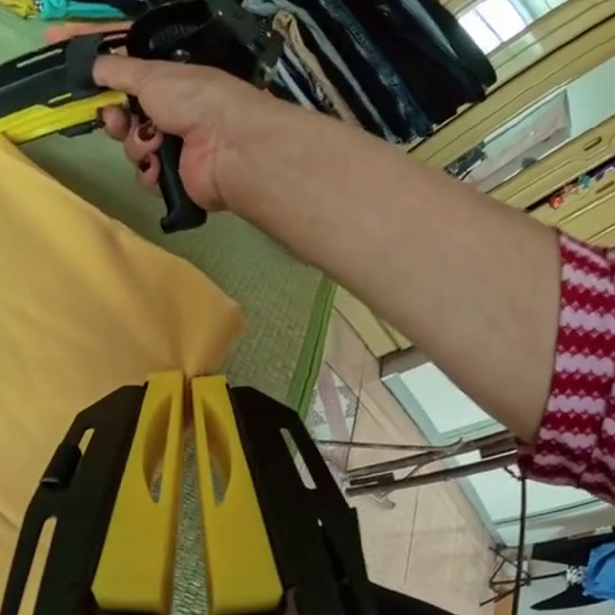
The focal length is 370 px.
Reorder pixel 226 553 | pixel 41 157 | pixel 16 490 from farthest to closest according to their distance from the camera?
pixel 41 157, pixel 16 490, pixel 226 553

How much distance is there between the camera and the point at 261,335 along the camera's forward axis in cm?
31.0

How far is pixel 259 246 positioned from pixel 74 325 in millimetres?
230

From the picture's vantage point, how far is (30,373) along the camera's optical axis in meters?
0.149

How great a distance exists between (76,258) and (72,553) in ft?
0.632

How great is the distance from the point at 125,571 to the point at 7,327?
166 mm

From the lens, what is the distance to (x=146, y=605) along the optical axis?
4.6 centimetres

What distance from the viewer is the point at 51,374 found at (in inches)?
6.18

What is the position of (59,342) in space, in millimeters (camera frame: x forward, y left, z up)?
(170, 134, -14)

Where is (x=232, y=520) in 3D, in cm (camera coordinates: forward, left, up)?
(6.8, 1.4, -4.4)

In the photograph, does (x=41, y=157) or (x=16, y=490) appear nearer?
(x=16, y=490)

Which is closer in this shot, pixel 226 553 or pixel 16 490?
pixel 226 553

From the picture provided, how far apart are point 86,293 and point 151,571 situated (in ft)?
0.625

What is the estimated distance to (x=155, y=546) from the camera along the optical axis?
0.057 meters

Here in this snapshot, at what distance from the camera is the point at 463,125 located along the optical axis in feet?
3.583

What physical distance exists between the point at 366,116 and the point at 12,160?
0.655 metres

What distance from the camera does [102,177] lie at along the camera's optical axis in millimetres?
276

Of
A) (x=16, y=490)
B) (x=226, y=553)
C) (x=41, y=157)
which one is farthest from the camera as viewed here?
(x=41, y=157)

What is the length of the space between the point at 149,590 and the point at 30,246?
21.1cm

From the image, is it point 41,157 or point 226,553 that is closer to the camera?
point 226,553

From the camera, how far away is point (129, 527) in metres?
0.059

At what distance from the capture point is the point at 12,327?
0.153 metres

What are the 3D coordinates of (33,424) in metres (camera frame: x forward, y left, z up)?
(0.138, 0.131, -0.053)
